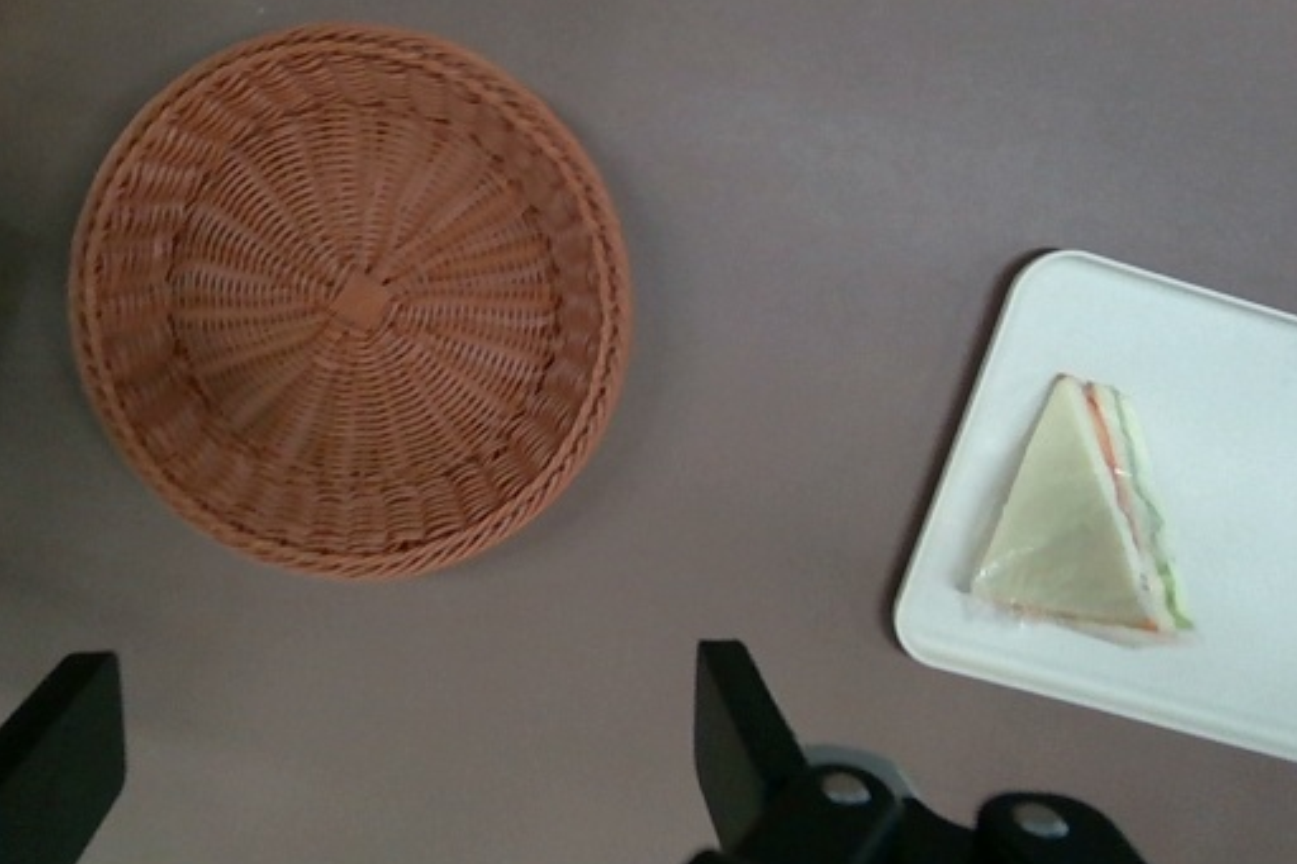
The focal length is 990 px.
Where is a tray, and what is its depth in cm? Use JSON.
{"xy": [1242, 391], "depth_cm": 58.7}
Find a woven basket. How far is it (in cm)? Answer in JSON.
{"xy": [353, 285], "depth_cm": 55.3}
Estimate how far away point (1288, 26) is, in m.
0.56
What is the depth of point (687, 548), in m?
0.59
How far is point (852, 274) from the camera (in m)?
0.57
